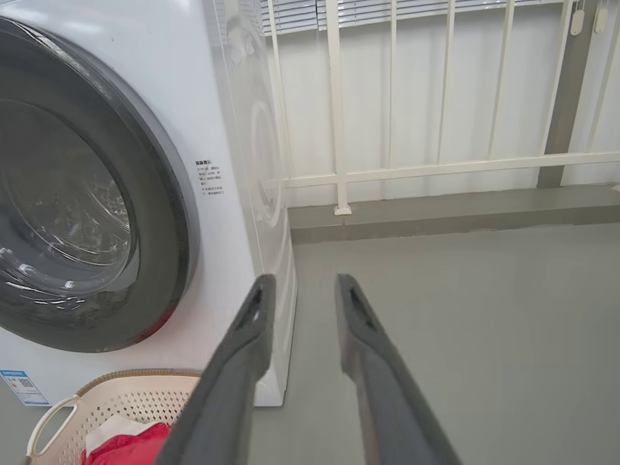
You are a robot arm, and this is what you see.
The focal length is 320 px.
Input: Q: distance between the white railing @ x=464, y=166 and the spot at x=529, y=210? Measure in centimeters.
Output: 29.3 centimeters
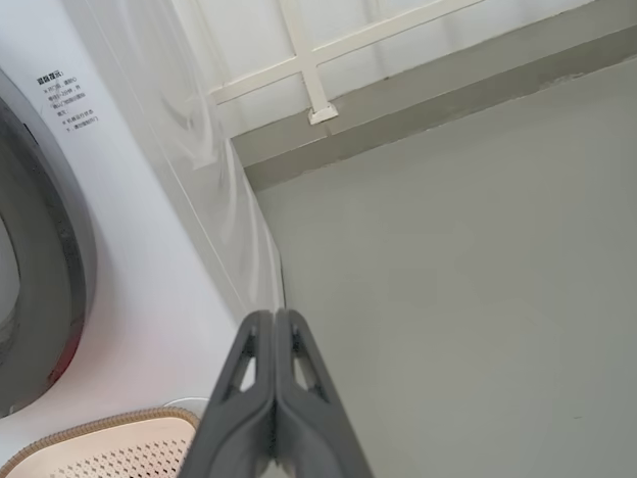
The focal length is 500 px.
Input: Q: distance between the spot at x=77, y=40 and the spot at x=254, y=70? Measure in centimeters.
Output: 100.1 centimeters
